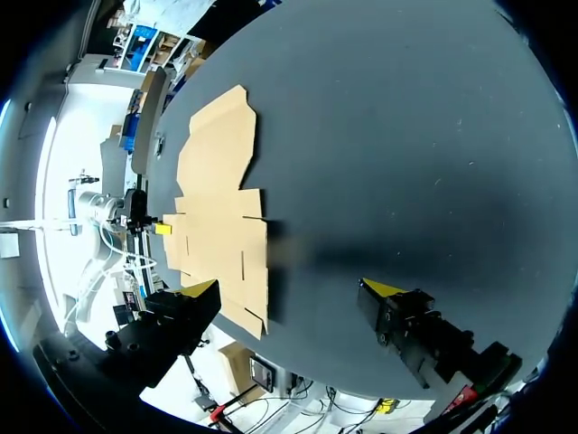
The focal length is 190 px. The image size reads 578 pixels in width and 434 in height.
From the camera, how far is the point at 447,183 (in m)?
0.115

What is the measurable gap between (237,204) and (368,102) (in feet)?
0.686

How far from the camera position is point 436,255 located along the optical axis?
0.398ft

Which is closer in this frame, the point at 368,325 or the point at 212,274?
the point at 368,325

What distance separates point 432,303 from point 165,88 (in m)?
2.646

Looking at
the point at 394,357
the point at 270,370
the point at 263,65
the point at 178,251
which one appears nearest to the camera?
the point at 394,357

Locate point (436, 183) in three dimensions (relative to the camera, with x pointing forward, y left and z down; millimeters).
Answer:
(121, -119, -27)

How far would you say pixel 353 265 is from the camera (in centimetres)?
16.7

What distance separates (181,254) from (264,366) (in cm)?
91.5

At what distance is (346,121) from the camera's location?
6.52 inches

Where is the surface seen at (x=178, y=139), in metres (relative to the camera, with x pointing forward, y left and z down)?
(0.432, 0.315, -0.217)

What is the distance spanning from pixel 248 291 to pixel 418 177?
24.9 centimetres

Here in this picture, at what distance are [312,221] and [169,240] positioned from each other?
0.395m

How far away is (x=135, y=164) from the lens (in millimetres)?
1292

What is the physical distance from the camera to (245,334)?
0.269 m

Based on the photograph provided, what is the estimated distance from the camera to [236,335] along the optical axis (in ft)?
0.942

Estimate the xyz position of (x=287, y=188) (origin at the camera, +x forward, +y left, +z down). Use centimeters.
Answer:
(21.0, 0.4, -3.2)

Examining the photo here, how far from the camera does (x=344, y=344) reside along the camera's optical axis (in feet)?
0.556

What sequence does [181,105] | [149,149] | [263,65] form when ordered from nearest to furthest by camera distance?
[263,65] < [181,105] < [149,149]

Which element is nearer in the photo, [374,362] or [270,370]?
[374,362]

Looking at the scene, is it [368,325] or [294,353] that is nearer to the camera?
[368,325]

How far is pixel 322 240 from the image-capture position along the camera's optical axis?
0.608 feet

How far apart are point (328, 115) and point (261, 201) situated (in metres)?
0.129
